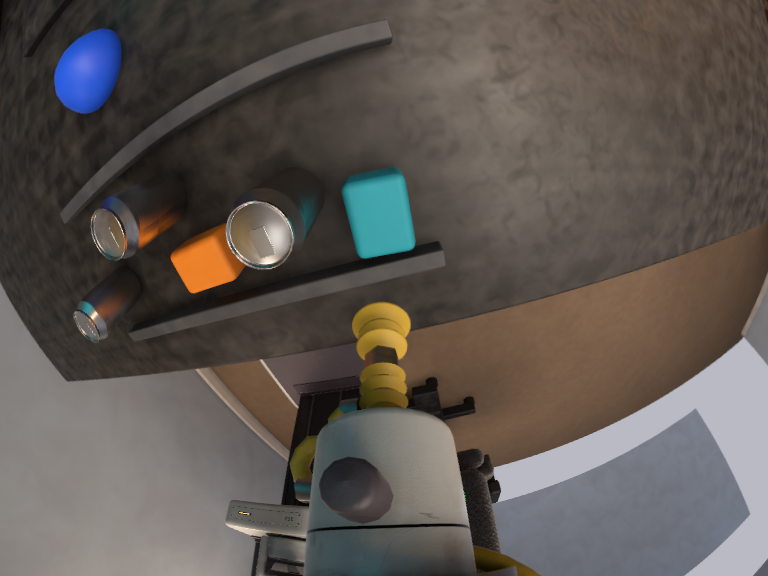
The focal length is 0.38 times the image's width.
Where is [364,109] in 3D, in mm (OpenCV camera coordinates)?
(-19, -178, 253)

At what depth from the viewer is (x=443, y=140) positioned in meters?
0.272

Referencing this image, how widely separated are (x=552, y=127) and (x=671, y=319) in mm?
2455

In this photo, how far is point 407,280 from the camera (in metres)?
0.363

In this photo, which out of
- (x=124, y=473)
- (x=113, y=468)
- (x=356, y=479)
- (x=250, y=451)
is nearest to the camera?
(x=356, y=479)

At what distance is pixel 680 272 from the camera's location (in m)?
1.254

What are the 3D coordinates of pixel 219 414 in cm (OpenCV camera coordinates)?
(-104.2, 80.1, 152.1)

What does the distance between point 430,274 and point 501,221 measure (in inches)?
4.32

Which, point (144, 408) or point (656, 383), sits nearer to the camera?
point (144, 408)

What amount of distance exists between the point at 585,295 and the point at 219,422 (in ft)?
7.487

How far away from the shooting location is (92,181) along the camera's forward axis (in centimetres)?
23.1

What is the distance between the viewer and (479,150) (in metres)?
0.277

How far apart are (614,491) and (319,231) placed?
563.5cm

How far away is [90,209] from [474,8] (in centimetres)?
57.9

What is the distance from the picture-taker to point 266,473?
1.748m

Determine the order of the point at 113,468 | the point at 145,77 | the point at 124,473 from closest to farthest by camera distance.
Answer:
the point at 145,77
the point at 113,468
the point at 124,473

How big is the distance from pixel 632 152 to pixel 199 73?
542mm

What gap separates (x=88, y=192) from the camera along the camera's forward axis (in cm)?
23.7

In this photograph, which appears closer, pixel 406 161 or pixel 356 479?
pixel 356 479

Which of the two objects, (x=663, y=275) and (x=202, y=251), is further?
(x=663, y=275)

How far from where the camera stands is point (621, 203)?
302 millimetres

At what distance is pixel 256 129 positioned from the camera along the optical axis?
0.256 meters

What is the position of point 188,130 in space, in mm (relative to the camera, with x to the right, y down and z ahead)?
(-223, -180, 246)
